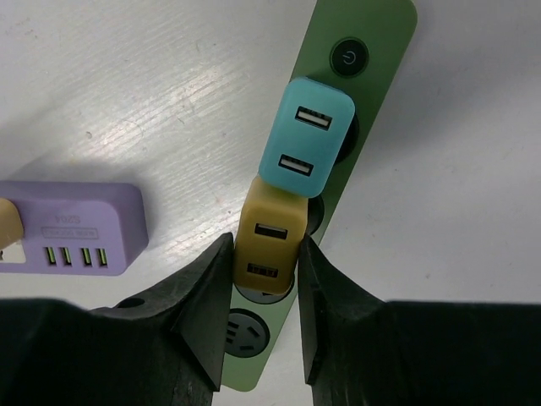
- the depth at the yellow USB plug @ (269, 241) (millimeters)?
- I'd estimate 132 millimeters.
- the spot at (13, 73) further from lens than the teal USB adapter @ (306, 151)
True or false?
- True
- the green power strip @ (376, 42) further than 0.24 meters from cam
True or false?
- False
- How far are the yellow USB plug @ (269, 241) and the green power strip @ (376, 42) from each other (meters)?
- About 0.093 meters.
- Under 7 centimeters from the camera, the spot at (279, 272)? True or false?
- False
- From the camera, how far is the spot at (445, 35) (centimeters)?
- That's 16.5 centimeters.
